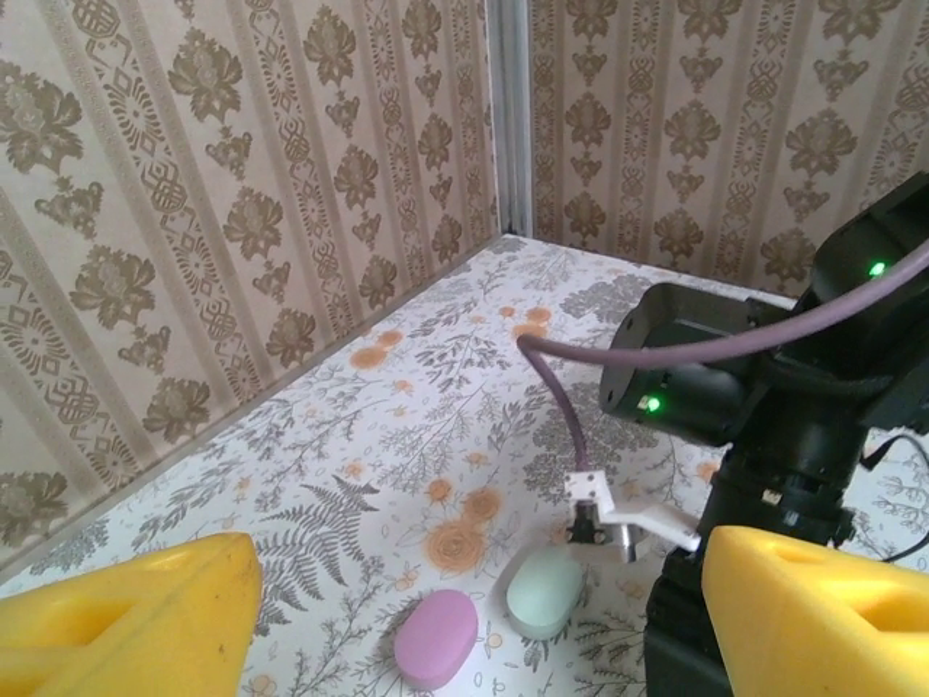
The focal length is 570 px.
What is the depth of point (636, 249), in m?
0.818
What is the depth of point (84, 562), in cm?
43.9
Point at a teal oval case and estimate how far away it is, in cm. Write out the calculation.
Pixel: (546, 587)
Opposite edges: (515, 576), (574, 606)
Size in the image = √((574 - 515)² + (606 - 576)²) = 66 px
Real size ≈ 4.2 cm
Depth = focal length × real size / size in the image = 570 × 4.2 / 66 = 36.3 cm
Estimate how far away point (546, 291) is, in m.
0.715
